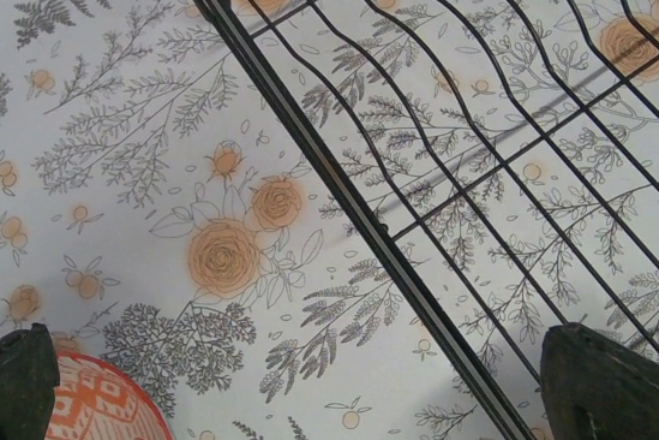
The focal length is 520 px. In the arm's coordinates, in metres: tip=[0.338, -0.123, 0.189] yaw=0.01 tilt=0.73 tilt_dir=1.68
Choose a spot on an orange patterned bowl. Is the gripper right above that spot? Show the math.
Orange patterned bowl: pixel (108, 423)
Going straight down, the gripper lands at: (328, 333)
Gap right in the picture ~ -0.110 m
Gap up in the picture ~ -0.042 m
Picture right, in the arm's axes = (cos(yaw), sin(yaw)) = (cos(0.01), sin(0.01)) = (1.000, 0.010)
Picture up, in the arm's axes = (-sin(yaw), cos(yaw)) = (-0.010, 1.000)
Move = gap right * picture right + gap up * picture up = -0.110 * (1.000, 0.010) + (-0.042) * (-0.010, 1.000) = (-0.110, -0.043) m
New position = tip + move = (0.338, -0.123) + (-0.110, -0.043) = (0.228, -0.166) m
Distance to move = sqrt((-0.110)**2 + (-0.043)**2) = 0.118 m
Lined up (within 0.02 m)? 0.118 >= 0.02, so no
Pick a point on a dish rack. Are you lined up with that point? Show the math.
Dish rack: pixel (588, 93)
Going straight down, the gripper lands at: (328, 333)
Gap right in the picture ~ 0.147 m
Gap up in the picture ~ 0.126 m
Picture right, in the arm's axes = (cos(yaw), sin(yaw)) = (cos(0.01), sin(0.01)) = (1.000, 0.010)
Picture up, in the arm's axes = (-sin(yaw), cos(yaw)) = (-0.010, 1.000)
Move = gap right * picture right + gap up * picture up = 0.147 * (1.000, 0.010) + 0.126 * (-0.010, 1.000) = (0.146, 0.127) m
New position = tip + move = (0.338, -0.123) + (0.146, 0.127) = (0.484, 0.004) m
Distance to move = sqrt(0.146**2 + 0.127**2) = 0.194 m
Lined up (within 0.02 m)? 0.194 >= 0.02, so no
